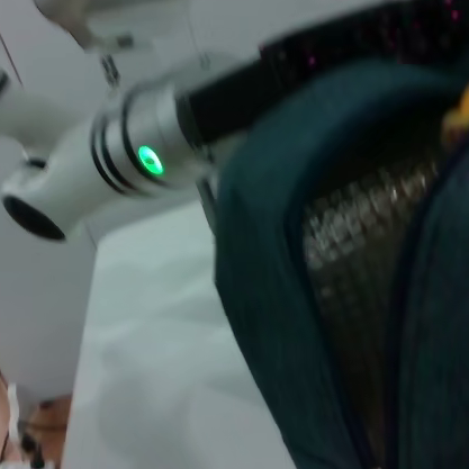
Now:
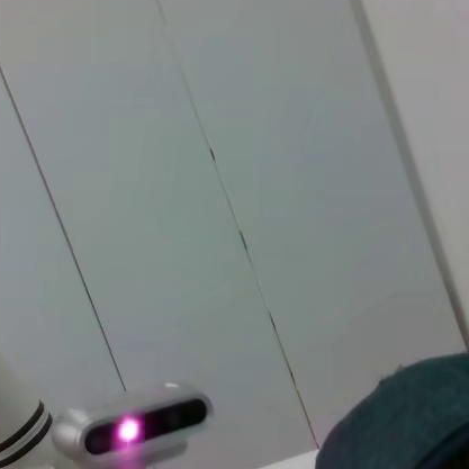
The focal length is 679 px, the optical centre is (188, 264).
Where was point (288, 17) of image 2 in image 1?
out of view
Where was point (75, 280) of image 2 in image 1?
out of view
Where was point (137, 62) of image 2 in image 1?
out of view
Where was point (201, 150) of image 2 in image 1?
out of view
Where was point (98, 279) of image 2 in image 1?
[11, 27]
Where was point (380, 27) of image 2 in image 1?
out of view
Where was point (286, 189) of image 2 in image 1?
out of view
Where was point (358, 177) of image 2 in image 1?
out of view
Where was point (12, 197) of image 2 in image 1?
out of view
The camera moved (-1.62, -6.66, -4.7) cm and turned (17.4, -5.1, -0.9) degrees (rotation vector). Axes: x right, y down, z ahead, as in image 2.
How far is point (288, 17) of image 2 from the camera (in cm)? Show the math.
Same point in image 1: out of view, so can't triangulate
Depth by eye ≈ 122.3 cm
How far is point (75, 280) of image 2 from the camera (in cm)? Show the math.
Same point in image 1: out of view, so can't triangulate
Depth by eye ≈ 133.7 cm
